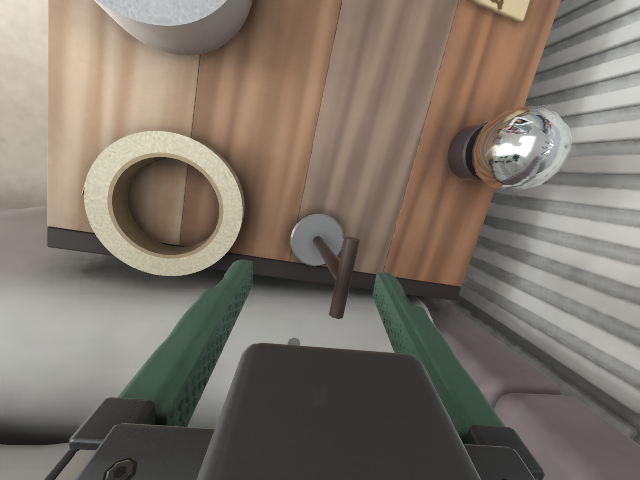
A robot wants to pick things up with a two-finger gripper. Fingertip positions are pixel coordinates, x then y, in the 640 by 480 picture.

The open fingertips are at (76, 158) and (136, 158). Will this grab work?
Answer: No

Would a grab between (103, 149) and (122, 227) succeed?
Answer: No

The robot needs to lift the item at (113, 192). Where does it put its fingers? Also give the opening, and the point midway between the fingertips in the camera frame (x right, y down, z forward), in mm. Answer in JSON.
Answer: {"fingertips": [[129, 123], [159, 176]], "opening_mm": 43, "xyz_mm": [-138, -70, 220]}

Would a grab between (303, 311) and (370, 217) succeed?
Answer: Yes

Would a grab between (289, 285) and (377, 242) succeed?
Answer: Yes

